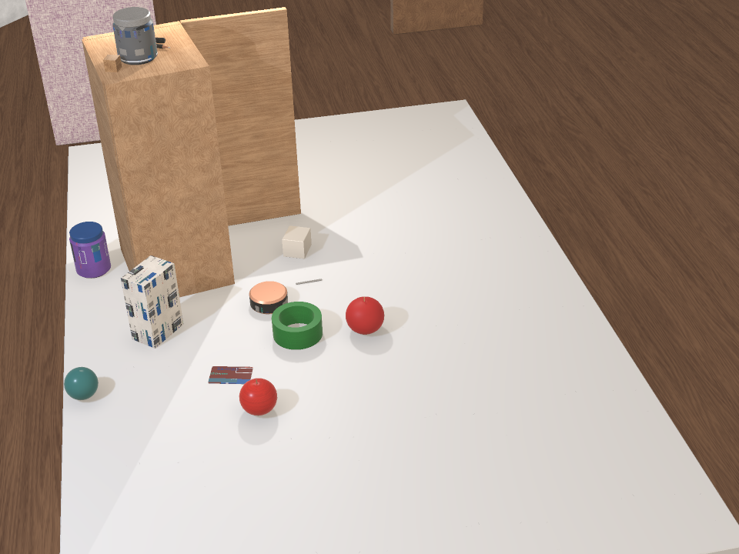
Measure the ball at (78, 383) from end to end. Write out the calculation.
True size: about 6.5 cm
Opposite edges: (64, 383), (98, 383)
Size in the image = 98 - 64 = 34 px
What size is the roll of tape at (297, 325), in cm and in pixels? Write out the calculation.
True size: about 10.4 cm
Opposite edges: (272, 325), (322, 325)
Size in the image = 322 - 272 = 50 px
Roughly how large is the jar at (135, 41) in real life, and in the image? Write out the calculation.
True size: about 11.4 cm
Opposite edges: (130, 7), (139, 64)
Size in the image = sqrt((139 - 130)^2 + (64 - 7)^2) = 58 px
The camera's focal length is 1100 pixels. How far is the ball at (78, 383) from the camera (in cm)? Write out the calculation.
Distance from the camera = focal length * true size / size in the image = 1100 * 6.5 / 34 = 210.3 cm
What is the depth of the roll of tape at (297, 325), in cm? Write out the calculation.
Distance from the camera = focal length * true size / size in the image = 1100 * 10.4 / 50 = 228.8 cm
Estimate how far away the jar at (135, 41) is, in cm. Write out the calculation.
Distance from the camera = focal length * true size / size in the image = 1100 * 11.4 / 58 = 216.2 cm
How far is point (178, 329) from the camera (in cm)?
239.8
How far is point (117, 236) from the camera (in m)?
2.707
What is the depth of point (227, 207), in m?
2.700
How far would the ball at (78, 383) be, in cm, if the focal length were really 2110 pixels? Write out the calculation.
Distance from the camera = focal length * true size / size in the image = 2110 * 6.5 / 34 = 403.4 cm
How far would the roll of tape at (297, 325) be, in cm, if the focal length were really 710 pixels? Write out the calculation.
Distance from the camera = focal length * true size / size in the image = 710 * 10.4 / 50 = 147.7 cm
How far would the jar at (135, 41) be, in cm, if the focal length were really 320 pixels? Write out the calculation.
Distance from the camera = focal length * true size / size in the image = 320 * 11.4 / 58 = 62.9 cm
